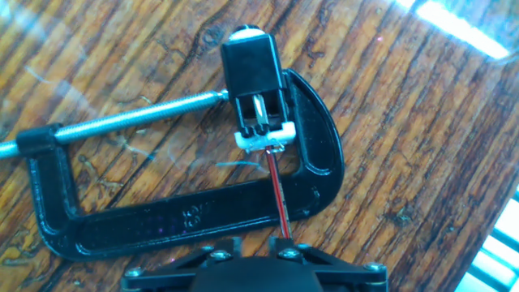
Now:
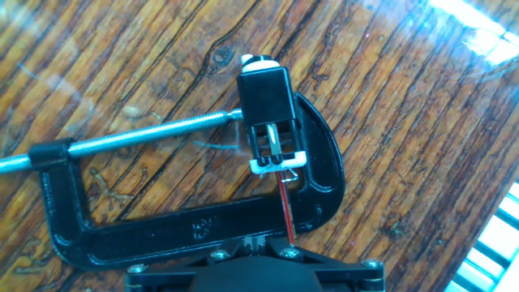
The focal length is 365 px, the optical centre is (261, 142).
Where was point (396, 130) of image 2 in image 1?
[399, 108]
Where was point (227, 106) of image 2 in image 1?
[219, 87]
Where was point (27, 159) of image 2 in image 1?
[15, 145]
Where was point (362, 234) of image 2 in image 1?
[364, 221]
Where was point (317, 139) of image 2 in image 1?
[312, 117]
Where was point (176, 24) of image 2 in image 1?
[165, 5]
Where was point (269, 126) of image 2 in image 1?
[255, 97]
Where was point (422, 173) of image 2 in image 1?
[428, 154]
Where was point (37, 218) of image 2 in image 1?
[26, 208]
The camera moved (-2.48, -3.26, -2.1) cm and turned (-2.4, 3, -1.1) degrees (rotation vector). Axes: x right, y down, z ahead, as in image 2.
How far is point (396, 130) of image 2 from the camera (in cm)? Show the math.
In image 1: (399, 108)
Lens distortion: small
Without the rotation = (399, 108) rotated by (2.4, -3, 1.1) degrees = (379, 96)
Shift in y = 96 - 130 = -34 px
Pixels from centre = 96 - 142 = -46 px
Depth = (focal length × move down - pixels from centre × move ahead) / shift = (365 × (-3.26) - (-46) × (-2.1)) / (-34) = (-1189.9 - 96.6) / (-34) = -1286.5 / (-34) = 37.8 cm
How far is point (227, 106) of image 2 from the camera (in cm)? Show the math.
In image 1: (219, 87)
Lens distortion: small
Without the rotation = (219, 87) rotated by (2.4, -3, 1.1) degrees = (200, 70)
Shift in y = 70 - 106 = -36 px
Pixels from centre = 70 - 142 = -72 px
Depth = (focal length × move down - pixels from centre × move ahead) / shift = (365 × (-3.26) - (-72) × (-2.1)) / (-36) = (-1189.9 - 151.2) / (-36) = -1341.1 / (-36) = 37.3 cm
